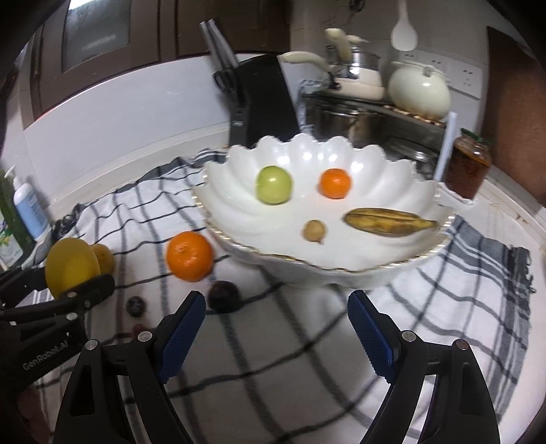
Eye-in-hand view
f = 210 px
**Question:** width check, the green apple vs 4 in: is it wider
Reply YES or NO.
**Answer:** NO.

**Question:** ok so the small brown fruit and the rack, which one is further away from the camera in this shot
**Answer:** The rack.

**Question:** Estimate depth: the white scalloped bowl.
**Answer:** 4.3 in.

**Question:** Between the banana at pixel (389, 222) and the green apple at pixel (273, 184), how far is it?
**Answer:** 5.5 in.

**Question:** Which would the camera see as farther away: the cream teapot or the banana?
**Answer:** The cream teapot.

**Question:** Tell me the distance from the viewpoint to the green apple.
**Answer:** 9.7 in.

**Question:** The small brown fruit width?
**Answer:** 0.9 in.

